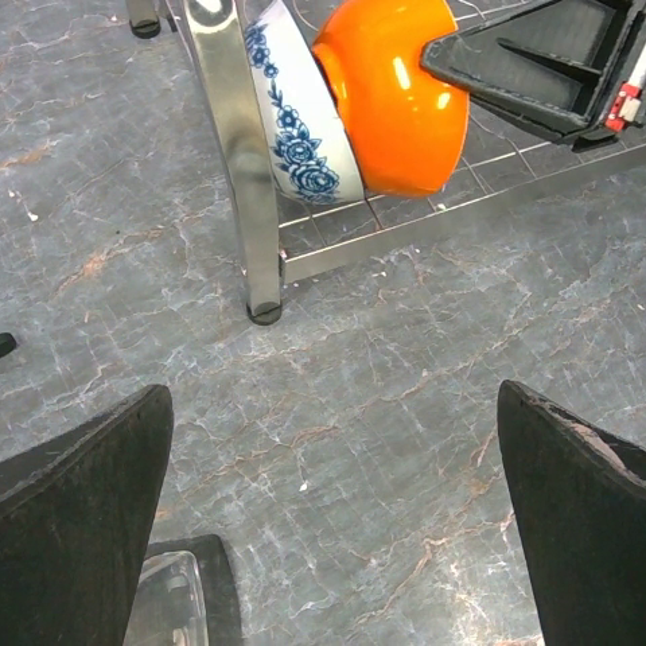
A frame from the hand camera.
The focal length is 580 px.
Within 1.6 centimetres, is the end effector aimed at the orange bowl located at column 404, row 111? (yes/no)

No

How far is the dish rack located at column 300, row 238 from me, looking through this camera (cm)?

40.6

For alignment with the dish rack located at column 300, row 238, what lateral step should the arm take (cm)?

left: 2.4

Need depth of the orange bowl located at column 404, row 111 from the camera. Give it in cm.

27.7

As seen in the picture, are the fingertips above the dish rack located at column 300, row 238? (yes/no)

No

